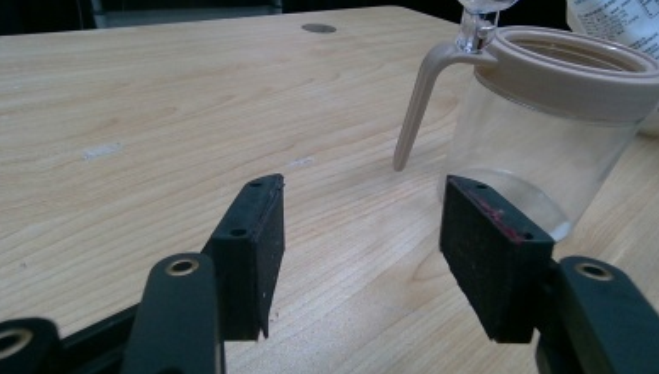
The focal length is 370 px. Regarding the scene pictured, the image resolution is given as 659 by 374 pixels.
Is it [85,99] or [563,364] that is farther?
[85,99]

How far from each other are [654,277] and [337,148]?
0.192 meters

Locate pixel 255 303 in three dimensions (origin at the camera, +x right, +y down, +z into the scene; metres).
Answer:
(-0.015, 0.024, 0.075)

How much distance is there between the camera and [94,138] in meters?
0.244

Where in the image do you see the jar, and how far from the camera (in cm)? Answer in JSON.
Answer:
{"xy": [554, 124], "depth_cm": 15.8}

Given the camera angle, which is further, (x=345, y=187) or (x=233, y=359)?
(x=345, y=187)

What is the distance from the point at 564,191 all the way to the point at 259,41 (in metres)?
0.373

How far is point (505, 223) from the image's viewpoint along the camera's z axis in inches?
3.04

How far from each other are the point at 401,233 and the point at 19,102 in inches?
11.56

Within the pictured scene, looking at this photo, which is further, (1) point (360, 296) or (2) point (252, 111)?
(2) point (252, 111)

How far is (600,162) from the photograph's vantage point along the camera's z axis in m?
0.169

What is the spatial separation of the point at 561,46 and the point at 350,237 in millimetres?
151

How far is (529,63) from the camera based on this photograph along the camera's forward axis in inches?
5.93

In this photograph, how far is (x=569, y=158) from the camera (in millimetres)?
166

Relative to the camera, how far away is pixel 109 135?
0.249 meters

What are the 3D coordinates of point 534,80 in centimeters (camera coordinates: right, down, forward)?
(8.4, -4.4, 15.1)

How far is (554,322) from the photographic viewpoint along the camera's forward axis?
0.066m

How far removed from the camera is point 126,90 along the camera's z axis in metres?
0.304
